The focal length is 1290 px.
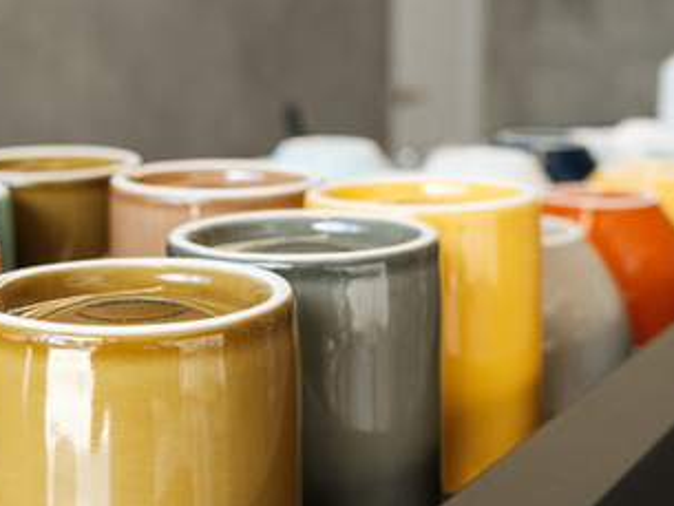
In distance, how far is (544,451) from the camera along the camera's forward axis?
1.68ft

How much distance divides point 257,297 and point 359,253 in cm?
6

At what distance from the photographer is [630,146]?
3.81 ft

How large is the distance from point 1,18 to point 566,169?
299cm

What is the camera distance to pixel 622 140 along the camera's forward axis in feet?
3.85

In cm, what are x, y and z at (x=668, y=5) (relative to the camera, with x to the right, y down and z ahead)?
(153, -114, 611)

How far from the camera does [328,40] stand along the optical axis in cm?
534

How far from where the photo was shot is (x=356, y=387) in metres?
0.50

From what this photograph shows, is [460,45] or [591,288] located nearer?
[591,288]

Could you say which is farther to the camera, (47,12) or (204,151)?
(204,151)

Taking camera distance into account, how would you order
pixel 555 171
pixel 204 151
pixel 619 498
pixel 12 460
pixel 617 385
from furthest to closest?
pixel 204 151
pixel 555 171
pixel 617 385
pixel 619 498
pixel 12 460

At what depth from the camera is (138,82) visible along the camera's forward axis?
169 inches

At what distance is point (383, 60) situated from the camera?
5.77m

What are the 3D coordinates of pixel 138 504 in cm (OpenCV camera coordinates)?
(-6, 8, 39)

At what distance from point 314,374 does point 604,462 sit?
12 centimetres

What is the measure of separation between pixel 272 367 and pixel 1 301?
10cm

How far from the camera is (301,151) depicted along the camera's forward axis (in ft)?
3.10

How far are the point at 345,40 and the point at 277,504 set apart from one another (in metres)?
5.12

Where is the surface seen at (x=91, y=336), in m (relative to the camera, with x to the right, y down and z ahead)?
(-0.07, 0.03, 0.38)

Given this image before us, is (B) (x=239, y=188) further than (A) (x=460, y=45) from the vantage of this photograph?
No

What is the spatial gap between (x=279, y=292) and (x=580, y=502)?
0.13m

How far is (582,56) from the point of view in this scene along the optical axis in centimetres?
632

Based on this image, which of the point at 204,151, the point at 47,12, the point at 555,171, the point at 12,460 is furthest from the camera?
the point at 204,151
